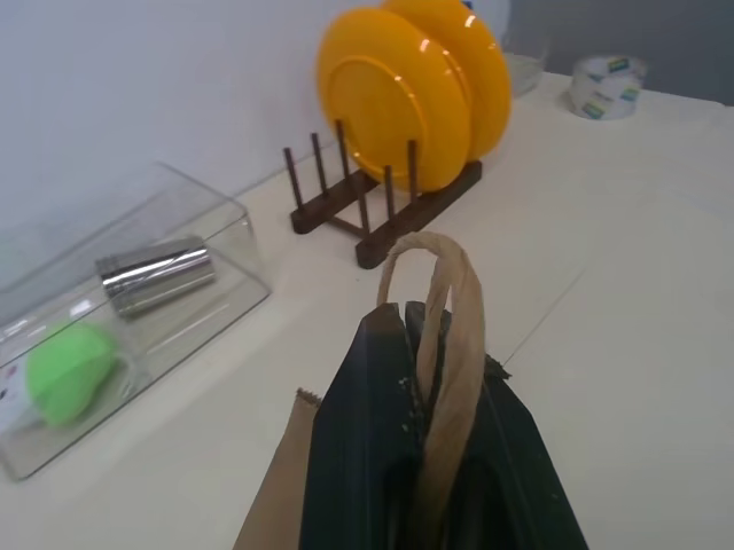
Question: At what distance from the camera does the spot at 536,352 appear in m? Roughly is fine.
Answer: Somewhere near 0.35 m.

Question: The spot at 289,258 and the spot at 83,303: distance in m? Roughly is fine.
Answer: About 0.21 m, straight-line.

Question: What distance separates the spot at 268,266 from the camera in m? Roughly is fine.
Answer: It's 0.46 m away.

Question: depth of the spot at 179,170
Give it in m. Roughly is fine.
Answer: It's about 0.51 m away.

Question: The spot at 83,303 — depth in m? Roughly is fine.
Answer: The spot at 83,303 sits about 0.45 m away.

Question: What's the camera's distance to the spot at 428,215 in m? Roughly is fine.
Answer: Estimated at 0.48 m.

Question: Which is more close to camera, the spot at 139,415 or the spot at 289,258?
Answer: That's the spot at 139,415.

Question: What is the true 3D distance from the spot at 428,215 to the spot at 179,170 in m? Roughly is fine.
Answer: They're about 0.28 m apart.

